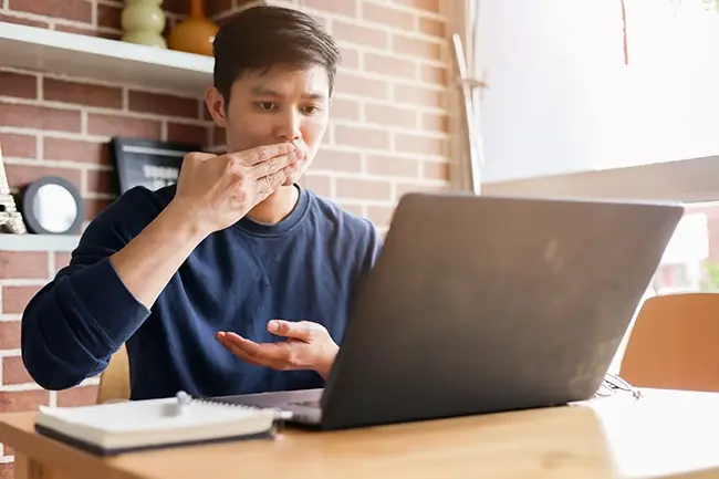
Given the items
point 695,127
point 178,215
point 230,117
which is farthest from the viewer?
point 695,127

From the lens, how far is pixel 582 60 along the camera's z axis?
2.39 metres

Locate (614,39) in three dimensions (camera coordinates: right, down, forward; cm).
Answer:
(68, -53, 230)

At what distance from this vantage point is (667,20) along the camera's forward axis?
7.09 feet

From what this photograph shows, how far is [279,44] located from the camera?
4.52ft

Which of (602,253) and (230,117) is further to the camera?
(230,117)

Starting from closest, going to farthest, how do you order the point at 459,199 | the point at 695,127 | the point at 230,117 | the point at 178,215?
the point at 459,199
the point at 178,215
the point at 230,117
the point at 695,127

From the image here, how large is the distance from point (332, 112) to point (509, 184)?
0.56m

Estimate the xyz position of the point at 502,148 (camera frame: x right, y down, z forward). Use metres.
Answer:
(0.42, -0.27, 2.58)

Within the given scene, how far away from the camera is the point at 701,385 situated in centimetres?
150

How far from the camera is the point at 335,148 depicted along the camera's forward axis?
2393mm

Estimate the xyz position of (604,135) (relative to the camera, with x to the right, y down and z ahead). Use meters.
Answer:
(0.66, -0.28, 2.34)

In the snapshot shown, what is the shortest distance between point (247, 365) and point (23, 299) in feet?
3.23

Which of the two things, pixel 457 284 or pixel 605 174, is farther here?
pixel 605 174

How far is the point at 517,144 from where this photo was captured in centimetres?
254

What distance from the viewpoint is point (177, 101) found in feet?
7.99

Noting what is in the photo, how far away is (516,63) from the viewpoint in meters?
2.54

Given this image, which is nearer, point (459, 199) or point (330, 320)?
point (459, 199)

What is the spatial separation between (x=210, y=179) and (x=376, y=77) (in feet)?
4.67

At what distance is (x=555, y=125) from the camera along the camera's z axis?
2.46 metres

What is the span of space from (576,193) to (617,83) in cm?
31

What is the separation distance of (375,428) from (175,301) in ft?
2.04

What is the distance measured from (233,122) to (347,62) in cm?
107
